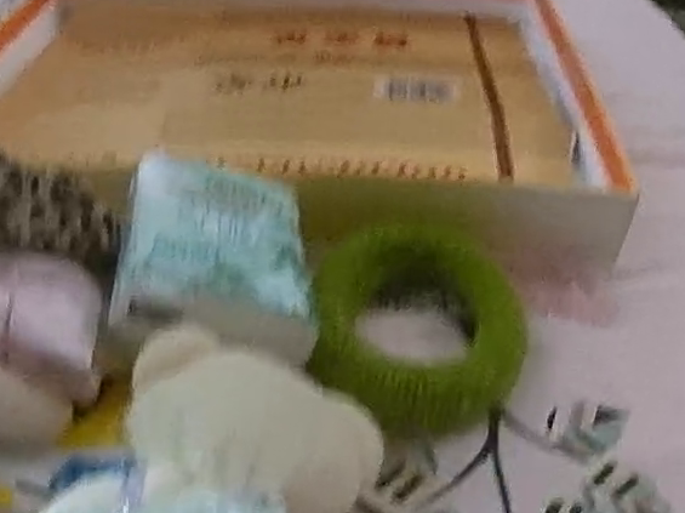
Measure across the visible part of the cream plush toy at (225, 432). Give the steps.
True size: about 5.9 cm
Endpoints: (132, 395), (364, 488)
Size in pixels = sqrt((364 - 132)^2 + (488 - 395)^2) = 250 px
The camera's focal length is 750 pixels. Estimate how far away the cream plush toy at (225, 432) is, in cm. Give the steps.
Distance = focal length * true size / size in pixels = 750 * 5.9 / 250 = 17.7 cm
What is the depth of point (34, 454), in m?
0.194
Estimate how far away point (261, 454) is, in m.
0.163
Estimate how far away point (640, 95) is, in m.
0.343
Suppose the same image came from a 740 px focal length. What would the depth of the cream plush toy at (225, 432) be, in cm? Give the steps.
Distance = focal length * true size / size in pixels = 740 * 5.9 / 250 = 17.5 cm
